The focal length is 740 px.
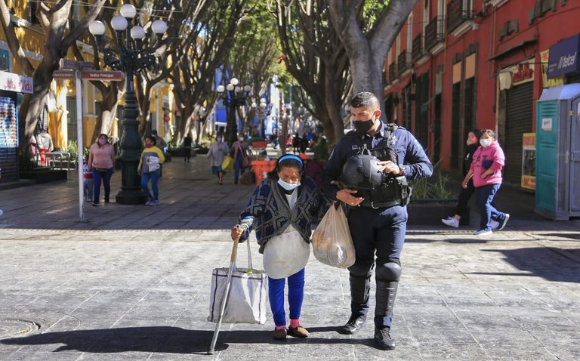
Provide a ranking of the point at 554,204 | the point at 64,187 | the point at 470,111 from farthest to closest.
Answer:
1. the point at 470,111
2. the point at 64,187
3. the point at 554,204

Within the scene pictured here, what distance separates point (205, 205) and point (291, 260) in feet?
31.8

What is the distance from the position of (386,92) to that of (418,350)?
145 feet

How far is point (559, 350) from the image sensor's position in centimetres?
478

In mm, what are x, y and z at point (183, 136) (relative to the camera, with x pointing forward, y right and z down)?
(37125, -5397, -2231)

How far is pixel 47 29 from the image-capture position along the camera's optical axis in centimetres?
1852

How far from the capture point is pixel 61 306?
5.93m

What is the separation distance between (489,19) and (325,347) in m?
18.4

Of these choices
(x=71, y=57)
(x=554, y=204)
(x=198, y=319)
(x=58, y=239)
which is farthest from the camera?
(x=71, y=57)

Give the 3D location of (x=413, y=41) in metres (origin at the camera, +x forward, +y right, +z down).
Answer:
(33.53, 5.63, -6.32)

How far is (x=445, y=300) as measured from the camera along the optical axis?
20.2 feet

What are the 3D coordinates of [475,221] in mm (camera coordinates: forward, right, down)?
(11836, 2985, 663)

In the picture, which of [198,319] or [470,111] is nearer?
[198,319]

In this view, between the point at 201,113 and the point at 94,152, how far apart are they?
40.1m

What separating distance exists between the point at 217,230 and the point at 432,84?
21640 millimetres

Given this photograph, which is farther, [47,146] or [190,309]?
[47,146]

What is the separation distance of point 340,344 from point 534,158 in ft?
39.2

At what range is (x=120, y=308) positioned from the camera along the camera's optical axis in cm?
586

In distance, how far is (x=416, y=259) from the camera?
8219 millimetres

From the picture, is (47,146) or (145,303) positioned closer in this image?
(145,303)

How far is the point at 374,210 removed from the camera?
4926 mm

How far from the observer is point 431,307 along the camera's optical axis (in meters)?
5.91

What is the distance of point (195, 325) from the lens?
540 cm
